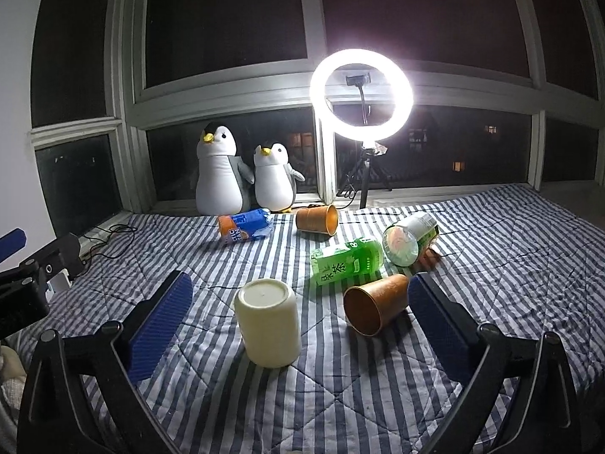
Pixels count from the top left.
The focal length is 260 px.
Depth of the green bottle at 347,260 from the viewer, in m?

It's about 0.428 m away.

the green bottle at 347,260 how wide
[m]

0.063 m

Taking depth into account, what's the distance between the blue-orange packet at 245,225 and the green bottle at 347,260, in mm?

270 mm

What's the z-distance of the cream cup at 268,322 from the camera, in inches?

Close to 10.2 in.

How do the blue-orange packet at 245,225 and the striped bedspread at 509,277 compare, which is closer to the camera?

The closer one is the striped bedspread.

